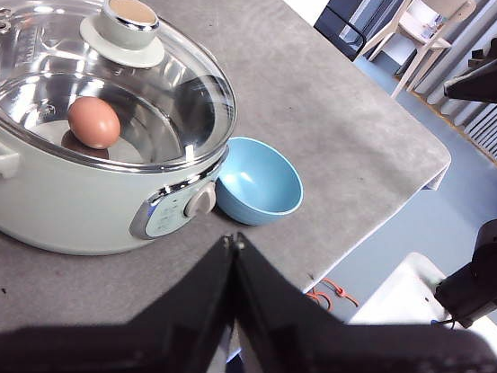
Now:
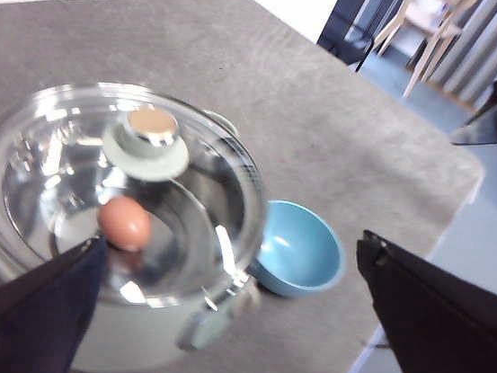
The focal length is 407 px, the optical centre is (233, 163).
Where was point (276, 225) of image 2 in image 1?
[244, 161]
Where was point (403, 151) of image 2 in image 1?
[376, 127]
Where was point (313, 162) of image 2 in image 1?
[288, 121]
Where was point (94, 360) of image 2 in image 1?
[48, 234]
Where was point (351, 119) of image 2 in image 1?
[331, 92]
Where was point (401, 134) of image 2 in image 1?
[377, 113]
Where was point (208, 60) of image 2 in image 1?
[199, 16]
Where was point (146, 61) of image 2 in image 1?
hidden
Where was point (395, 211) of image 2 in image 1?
[360, 176]
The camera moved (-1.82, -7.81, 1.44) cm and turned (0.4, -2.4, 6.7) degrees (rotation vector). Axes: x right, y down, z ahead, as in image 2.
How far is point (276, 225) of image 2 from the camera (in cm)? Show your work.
In image 1: (244, 161)
Lens distortion: small
With the camera's turn undone = (244, 161) rotated by (-0.4, 2.4, -6.7) degrees = (261, 162)
Parallax in y = 162 - 225 = -63 px
Pixels from centre = 162 - 163 = -1 px
Depth = (focal length · move down - pixels from centre · move ahead) / parallax = (407 · (-7.81) - (-1) · 1.44) / (-63) = (-3178.67 - (-1.44)) / (-63) = -3177.23 / (-63) = 50.4 cm
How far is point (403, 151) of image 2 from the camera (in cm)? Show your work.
In image 1: (376, 127)
Lens distortion: small
With the camera's turn undone = (376, 127) rotated by (-0.4, 2.4, -6.7) degrees = (390, 112)
Parallax in y = 112 - 151 = -39 px
Pixels from centre = 112 - 163 = -51 px
Depth = (focal length · move down - pixels from centre · move ahead) / parallax = (407 · (-7.81) - (-51) · 1.44) / (-39) = (-3178.67 - (-73.44)) / (-39) = -3105.23 / (-39) = 79.6 cm
